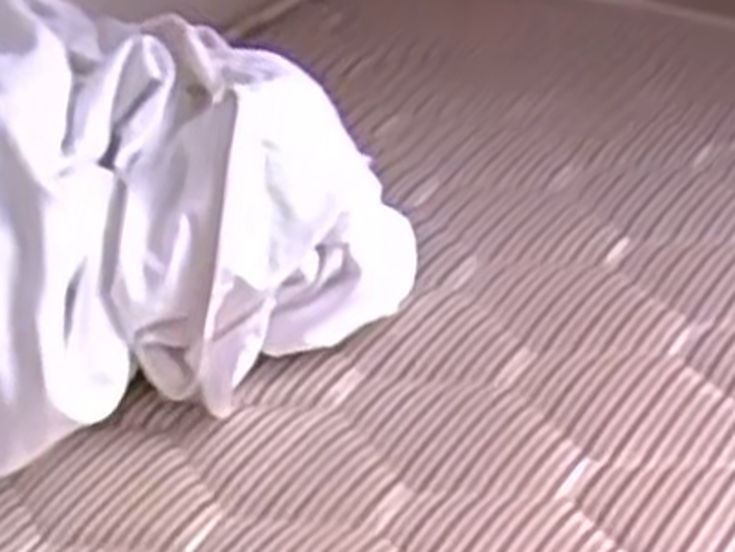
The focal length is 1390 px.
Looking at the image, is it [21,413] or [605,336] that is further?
[605,336]

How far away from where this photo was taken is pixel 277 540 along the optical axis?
77.2 centimetres

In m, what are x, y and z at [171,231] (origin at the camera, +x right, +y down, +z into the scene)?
(-0.115, -0.026, 0.817)

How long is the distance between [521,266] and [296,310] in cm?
20.5

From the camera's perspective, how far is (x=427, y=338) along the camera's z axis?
0.93m

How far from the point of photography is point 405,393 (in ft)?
2.92

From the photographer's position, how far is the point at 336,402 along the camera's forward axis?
0.88 meters

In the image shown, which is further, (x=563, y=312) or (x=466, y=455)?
(x=563, y=312)

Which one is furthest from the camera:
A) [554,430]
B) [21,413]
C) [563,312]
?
[563,312]

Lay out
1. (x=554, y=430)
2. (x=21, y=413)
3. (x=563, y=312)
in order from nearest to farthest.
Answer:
(x=21, y=413) → (x=554, y=430) → (x=563, y=312)

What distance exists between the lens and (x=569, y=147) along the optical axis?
3.728ft

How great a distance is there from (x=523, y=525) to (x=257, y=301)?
0.664 ft

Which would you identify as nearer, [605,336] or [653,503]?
[653,503]

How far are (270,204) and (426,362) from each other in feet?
0.53

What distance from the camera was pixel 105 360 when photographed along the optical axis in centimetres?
79.7

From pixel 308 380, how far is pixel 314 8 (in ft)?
2.20

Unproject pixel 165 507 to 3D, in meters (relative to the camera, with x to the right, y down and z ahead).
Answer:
(-0.117, 0.134, 0.797)

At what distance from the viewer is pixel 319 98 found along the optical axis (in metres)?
0.93

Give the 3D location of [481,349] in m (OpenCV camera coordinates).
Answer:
(0.075, 0.049, 0.923)

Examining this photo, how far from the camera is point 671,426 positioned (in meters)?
0.83

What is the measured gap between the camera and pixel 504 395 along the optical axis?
0.88m

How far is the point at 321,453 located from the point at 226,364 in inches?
3.13

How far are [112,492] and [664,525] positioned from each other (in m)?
0.31
